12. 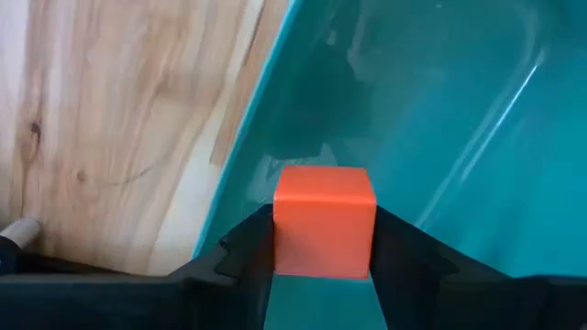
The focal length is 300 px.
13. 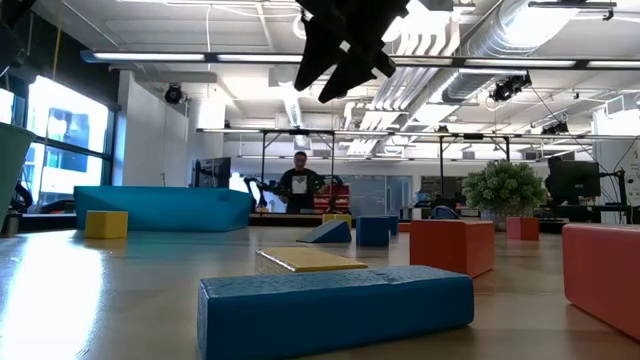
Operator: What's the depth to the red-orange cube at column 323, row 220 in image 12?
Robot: 8.9 centimetres
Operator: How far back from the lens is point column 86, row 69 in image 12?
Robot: 14.0 centimetres
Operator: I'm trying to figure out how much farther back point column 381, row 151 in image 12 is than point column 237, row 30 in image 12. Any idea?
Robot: 2.9 centimetres
